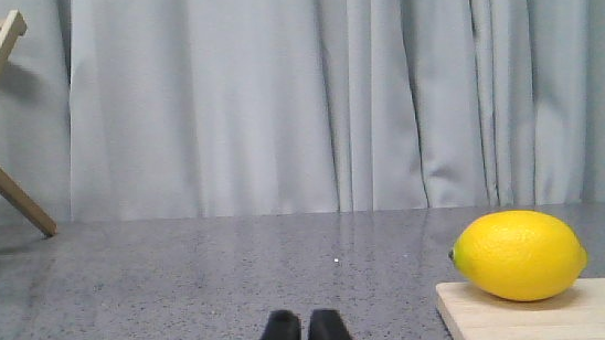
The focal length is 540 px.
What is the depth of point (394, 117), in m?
0.725
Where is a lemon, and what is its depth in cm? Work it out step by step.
Location: (521, 255)
Opposite edges: (491, 293), (548, 215)
Apparent size = sqrt((548 - 491)^2 + (293 - 215)^2) = 97 px
Real size ≈ 6.8 cm
Distance from the camera = focal length * real size / apparent size = 540 * 6.8 / 97 = 37.9 cm
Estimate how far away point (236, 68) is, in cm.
73.3
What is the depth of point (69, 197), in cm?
76.3
